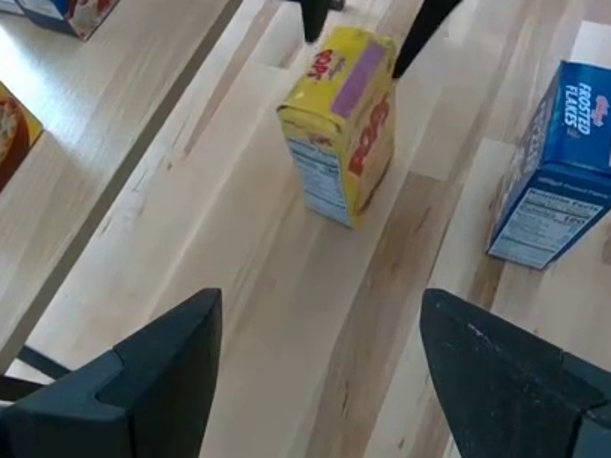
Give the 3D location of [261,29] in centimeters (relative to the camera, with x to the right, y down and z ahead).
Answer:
(-4.3, -19.4, 46.9)

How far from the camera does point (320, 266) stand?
14.30 inches

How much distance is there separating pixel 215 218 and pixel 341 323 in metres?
0.13

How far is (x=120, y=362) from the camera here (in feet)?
0.23

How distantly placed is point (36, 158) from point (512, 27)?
0.40 m

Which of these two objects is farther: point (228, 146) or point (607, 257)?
point (228, 146)

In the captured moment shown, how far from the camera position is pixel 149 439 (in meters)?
0.06

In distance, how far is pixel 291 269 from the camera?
1.196ft

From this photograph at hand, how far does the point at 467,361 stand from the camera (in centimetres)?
8.6

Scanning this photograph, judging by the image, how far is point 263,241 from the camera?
37.6 cm

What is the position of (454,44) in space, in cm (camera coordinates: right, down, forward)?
(13.1, -16.4, 43.5)

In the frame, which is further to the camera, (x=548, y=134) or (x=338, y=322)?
(x=338, y=322)

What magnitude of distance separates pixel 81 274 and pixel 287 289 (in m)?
0.17

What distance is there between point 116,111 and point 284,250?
0.538 feet

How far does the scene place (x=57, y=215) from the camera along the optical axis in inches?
9.13

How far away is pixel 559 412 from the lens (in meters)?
0.06

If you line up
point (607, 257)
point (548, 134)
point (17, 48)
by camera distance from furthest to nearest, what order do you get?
1. point (607, 257)
2. point (17, 48)
3. point (548, 134)

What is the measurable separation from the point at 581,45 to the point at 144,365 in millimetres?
469

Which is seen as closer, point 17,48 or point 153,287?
point 17,48

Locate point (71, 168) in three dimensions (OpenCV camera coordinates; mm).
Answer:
(-120, -31, 242)

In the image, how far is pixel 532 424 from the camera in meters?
0.07

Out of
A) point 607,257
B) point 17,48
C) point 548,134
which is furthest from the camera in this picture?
point 607,257

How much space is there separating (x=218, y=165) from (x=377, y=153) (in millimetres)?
141
